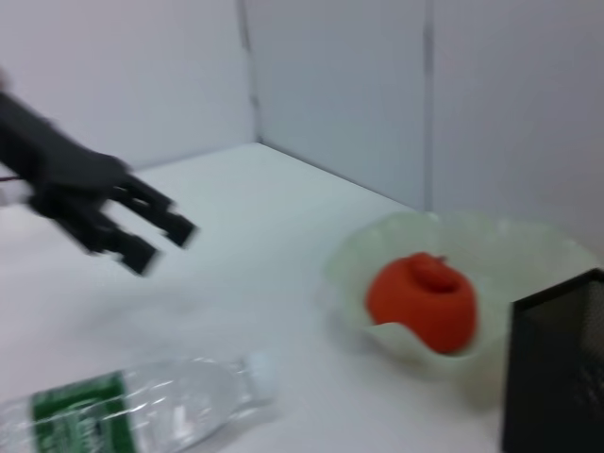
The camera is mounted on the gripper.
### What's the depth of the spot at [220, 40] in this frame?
Maybe 886 mm.

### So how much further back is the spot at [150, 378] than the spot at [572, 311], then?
Around 117 mm deeper.

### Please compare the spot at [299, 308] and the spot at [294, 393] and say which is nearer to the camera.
The spot at [294, 393] sits closer.

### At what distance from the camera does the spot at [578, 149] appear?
Estimated at 492 mm.

